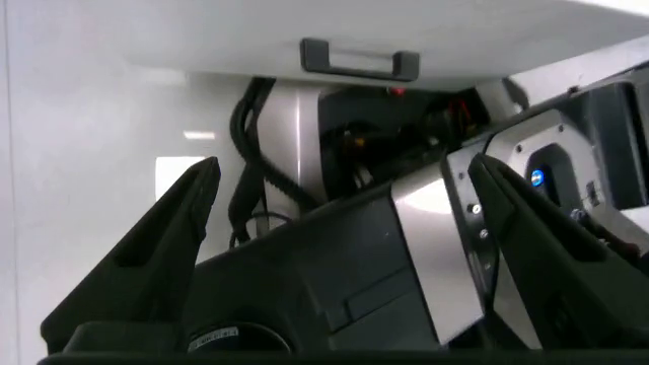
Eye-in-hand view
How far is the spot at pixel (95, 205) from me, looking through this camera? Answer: 23.2 inches
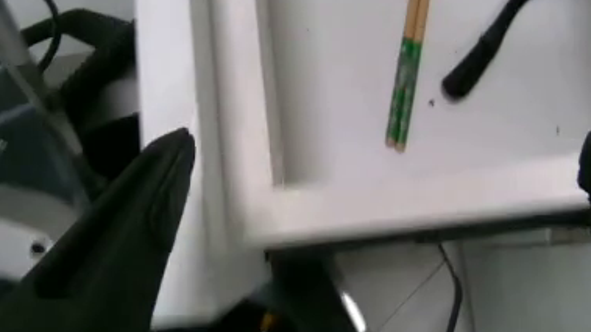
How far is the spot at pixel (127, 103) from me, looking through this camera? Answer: 19.4 inches
